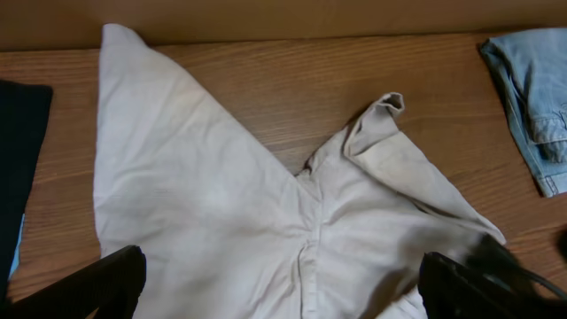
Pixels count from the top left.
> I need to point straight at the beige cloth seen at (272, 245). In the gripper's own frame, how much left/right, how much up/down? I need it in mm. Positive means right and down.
(-16, 189)
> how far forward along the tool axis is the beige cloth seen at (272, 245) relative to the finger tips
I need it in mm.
214
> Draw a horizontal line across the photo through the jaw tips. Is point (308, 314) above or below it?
Below
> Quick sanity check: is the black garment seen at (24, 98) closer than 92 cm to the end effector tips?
Yes
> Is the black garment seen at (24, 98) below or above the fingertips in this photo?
Above
